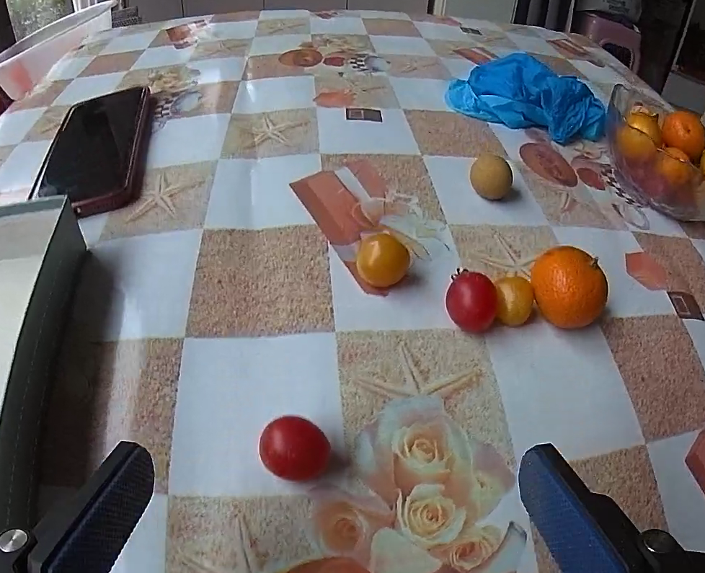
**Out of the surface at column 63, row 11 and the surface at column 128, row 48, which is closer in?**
The surface at column 128, row 48.

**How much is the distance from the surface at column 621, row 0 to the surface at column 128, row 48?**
Around 1681 mm.

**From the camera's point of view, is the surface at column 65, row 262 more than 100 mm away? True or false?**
True.

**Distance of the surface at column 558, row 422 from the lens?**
Around 160 mm.

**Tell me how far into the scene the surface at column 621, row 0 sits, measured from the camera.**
Around 1181 mm.

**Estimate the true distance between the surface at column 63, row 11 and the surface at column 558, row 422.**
Around 1847 mm.

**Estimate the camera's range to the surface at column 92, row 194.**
Around 226 mm.

